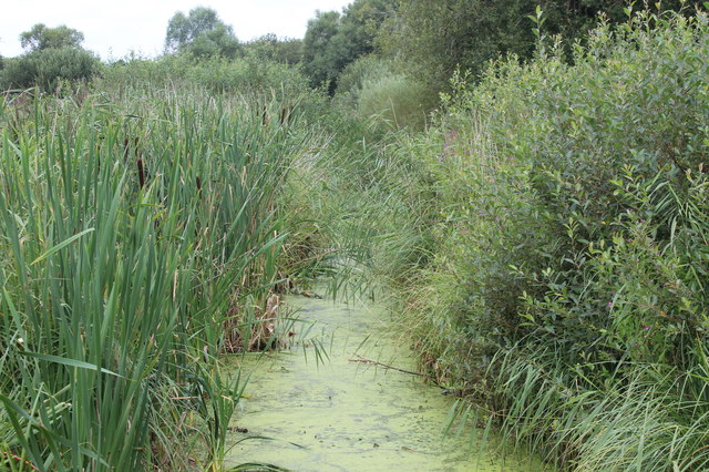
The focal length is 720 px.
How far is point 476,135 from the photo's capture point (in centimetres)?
510

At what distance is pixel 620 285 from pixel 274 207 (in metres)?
3.12

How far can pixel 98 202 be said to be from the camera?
218cm

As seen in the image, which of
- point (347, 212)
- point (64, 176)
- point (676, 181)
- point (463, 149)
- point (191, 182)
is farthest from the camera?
point (347, 212)

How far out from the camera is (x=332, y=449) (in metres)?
3.11

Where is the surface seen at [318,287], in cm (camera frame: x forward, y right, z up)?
(612, -30, -44)

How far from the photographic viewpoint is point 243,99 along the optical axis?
6.34 meters

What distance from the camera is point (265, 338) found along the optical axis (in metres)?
4.51

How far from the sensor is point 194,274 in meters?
3.21

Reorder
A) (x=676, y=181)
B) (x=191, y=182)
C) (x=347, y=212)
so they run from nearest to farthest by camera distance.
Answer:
1. (x=676, y=181)
2. (x=191, y=182)
3. (x=347, y=212)

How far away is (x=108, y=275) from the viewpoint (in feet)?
7.18

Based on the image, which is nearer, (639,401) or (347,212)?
(639,401)

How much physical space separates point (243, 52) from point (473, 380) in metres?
31.6

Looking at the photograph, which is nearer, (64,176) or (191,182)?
(64,176)

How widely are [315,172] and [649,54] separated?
4.60 m

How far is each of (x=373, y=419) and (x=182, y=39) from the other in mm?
63050

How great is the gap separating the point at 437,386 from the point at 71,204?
2364 millimetres

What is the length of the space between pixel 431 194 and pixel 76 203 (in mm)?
3929

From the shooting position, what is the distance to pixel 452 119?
7152 millimetres

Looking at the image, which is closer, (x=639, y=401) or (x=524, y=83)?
(x=639, y=401)

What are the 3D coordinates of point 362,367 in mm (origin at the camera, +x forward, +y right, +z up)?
(4195, 48, -760)

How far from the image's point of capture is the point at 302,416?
346cm

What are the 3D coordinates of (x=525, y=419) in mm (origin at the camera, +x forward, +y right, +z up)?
(2988, 706, -756)
